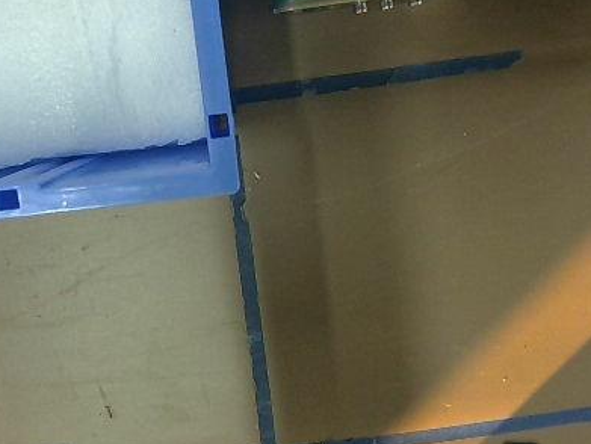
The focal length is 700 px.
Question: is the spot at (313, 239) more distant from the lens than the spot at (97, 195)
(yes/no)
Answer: yes

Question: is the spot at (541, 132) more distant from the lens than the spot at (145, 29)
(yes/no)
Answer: yes

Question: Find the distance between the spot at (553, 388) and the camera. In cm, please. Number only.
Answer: 47.7

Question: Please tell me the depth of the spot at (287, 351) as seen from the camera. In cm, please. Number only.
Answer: 45.3

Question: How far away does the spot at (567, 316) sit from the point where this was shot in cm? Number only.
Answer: 47.0

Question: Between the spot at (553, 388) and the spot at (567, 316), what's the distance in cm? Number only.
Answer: 4.9

